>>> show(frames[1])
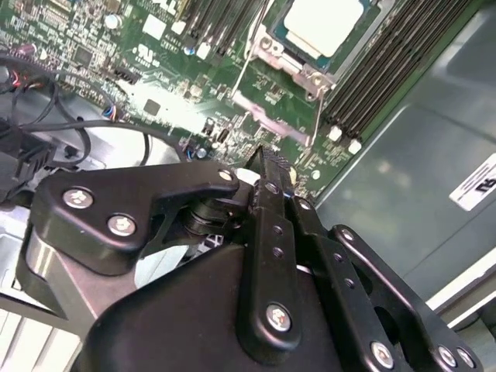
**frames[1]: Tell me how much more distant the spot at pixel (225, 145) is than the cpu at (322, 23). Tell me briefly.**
It's 1.9 inches deeper.

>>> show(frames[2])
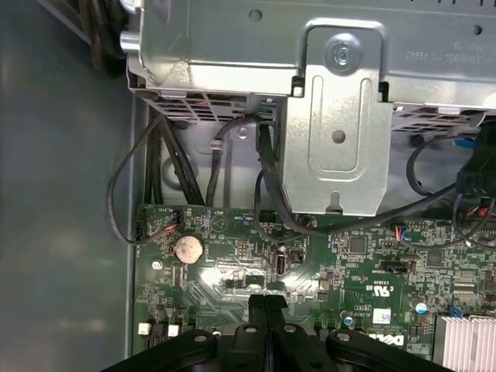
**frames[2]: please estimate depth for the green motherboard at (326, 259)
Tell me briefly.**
About 8.9 inches.

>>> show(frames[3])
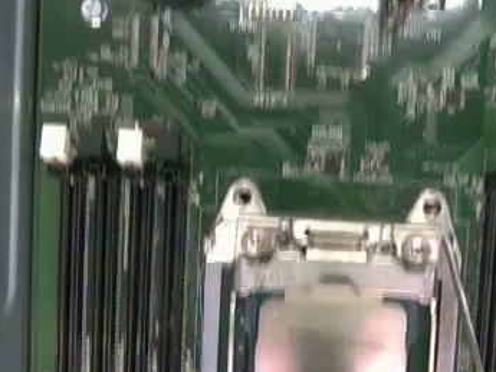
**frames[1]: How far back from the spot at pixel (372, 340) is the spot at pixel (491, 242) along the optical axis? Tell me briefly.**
It's 2.3 inches farther away.

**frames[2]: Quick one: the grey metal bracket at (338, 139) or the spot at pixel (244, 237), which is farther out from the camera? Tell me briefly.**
The spot at pixel (244, 237).

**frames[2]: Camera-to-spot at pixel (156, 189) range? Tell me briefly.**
Depth: 9.3 inches.

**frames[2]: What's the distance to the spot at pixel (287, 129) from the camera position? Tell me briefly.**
It's about 5.5 inches away.

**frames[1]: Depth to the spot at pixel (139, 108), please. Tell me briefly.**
Depth: 9.5 inches.

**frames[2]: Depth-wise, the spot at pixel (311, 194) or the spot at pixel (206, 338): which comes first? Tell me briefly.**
The spot at pixel (206, 338) sits closer.

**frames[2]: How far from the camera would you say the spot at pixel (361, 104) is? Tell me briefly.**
It's roughly 5.5 inches from the lens.

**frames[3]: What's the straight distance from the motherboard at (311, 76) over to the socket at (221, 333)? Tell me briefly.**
3.2 inches

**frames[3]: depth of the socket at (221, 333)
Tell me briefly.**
Somewhere near 6.6 inches.

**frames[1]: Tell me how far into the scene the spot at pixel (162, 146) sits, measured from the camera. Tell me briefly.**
It's 10.7 inches away.

